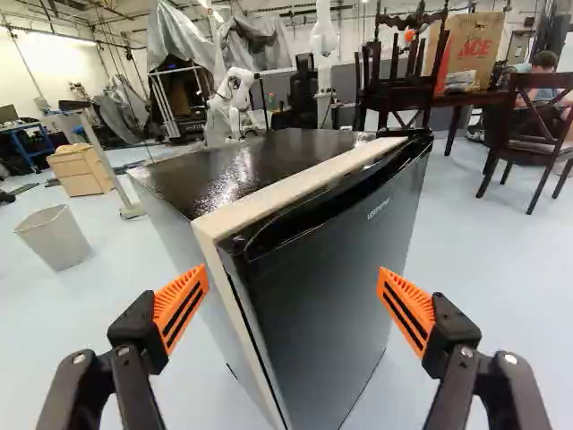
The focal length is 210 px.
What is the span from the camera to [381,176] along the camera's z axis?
0.324 metres

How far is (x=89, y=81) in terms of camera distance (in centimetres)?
617.6

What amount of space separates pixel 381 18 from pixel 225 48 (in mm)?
2462

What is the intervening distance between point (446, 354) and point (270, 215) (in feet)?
0.548

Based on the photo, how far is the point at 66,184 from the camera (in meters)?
2.707

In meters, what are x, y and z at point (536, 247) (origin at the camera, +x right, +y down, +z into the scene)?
(1.459, 0.144, 1.257)

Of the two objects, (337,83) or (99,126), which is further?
(99,126)

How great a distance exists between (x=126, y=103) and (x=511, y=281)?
9228 millimetres

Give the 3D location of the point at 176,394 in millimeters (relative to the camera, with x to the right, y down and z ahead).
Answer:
(-452, 649, 801)

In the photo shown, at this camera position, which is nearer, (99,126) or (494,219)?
(494,219)

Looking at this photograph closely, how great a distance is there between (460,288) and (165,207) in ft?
4.365

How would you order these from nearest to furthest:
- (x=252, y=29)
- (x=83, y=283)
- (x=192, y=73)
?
1. (x=83, y=283)
2. (x=252, y=29)
3. (x=192, y=73)

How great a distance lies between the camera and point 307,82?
90.48 inches

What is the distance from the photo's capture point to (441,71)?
2008 millimetres

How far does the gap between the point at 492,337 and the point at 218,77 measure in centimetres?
404.7

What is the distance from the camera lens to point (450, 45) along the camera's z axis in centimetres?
190.9

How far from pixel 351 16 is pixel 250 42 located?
16.471ft

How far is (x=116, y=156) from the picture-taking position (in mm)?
5264

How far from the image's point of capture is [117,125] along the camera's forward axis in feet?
20.968

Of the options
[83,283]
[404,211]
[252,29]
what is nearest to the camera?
[404,211]

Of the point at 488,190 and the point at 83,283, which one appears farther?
the point at 488,190

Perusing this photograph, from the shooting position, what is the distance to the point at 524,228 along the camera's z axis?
1.413m

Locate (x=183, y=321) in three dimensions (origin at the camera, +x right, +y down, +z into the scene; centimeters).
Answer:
(-7.3, 6.3, 13.8)
